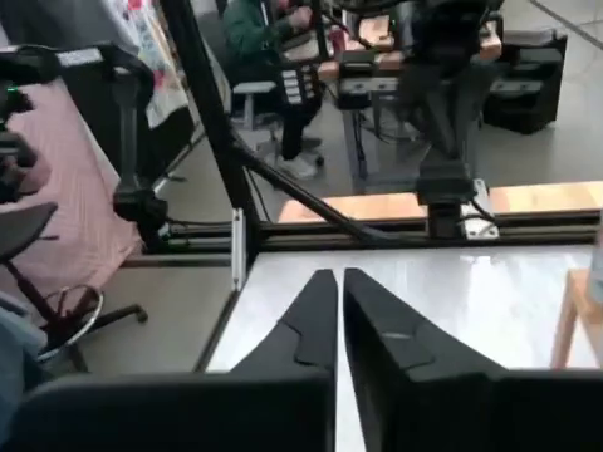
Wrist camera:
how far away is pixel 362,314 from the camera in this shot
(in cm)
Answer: Roughly 8.0 cm.
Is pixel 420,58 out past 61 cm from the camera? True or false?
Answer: False
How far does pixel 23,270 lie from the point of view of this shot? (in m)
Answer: Roughly 1.904 m from the viewpoint.
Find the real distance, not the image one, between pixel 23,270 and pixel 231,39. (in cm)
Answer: The distance is about 180.1 cm.
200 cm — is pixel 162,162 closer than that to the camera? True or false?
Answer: False
